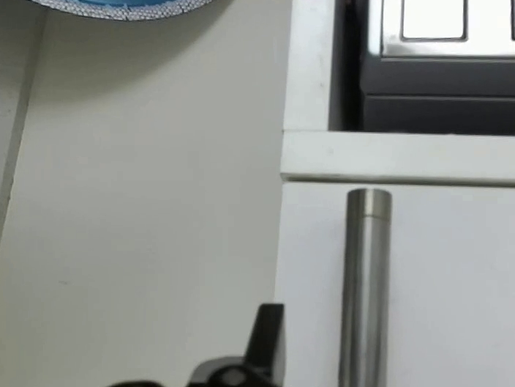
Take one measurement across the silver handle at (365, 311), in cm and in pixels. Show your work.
Actual size ≈ 1.5 cm
Opposite edges: (342, 311), (387, 312)
Apparent size = √((387 - 342)² + (312 - 311)²) = 45 px
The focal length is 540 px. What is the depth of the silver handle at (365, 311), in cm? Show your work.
Depth = focal length × actual size / apparent size = 540 × 1.5 / 45 = 18.0 cm
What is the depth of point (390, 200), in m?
0.181
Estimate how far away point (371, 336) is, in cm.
17.4
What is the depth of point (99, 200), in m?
0.615
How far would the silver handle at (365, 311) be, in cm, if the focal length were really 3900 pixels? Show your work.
Depth = focal length × actual size / apparent size = 3900 × 1.5 / 45 = 130.0 cm
